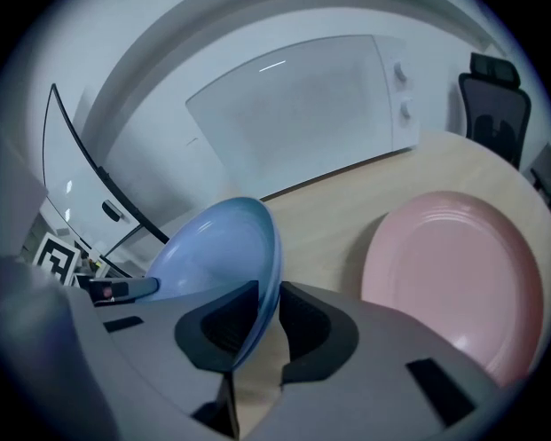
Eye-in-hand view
Give the pixel coordinates of the blue plate.
[229, 262]
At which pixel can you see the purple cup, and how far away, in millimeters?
This image doesn't seem to have a purple cup in it.
